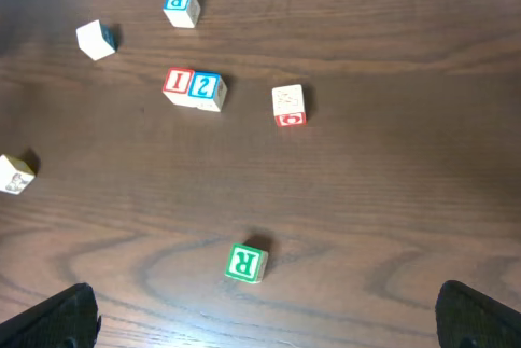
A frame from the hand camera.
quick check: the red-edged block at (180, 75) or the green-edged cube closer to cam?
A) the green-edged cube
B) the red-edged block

A

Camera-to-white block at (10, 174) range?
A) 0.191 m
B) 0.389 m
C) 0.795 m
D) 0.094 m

B

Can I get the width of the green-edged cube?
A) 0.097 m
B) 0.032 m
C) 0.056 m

B

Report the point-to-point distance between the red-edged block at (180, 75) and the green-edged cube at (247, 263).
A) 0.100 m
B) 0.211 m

B

